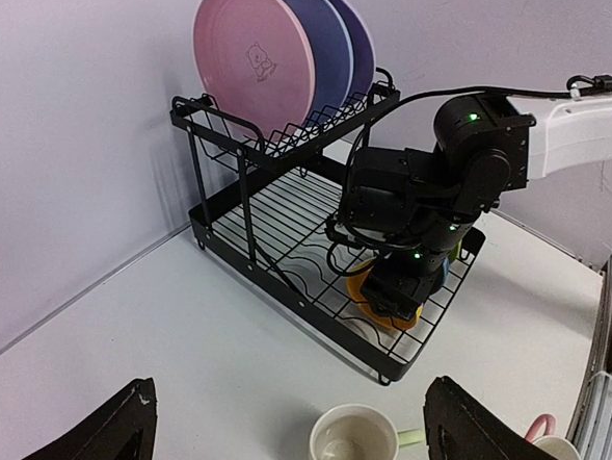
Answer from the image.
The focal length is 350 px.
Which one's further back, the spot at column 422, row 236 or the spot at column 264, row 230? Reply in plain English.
In this photo, of the spot at column 422, row 236 and the spot at column 264, row 230, the more distant one is the spot at column 264, row 230.
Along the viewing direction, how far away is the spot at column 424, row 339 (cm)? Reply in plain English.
Measured from the camera, the spot at column 424, row 339 is 46.0 cm away.
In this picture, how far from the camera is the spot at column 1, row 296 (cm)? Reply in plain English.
From the viewpoint of this photo, the spot at column 1, row 296 is 40.3 cm away.
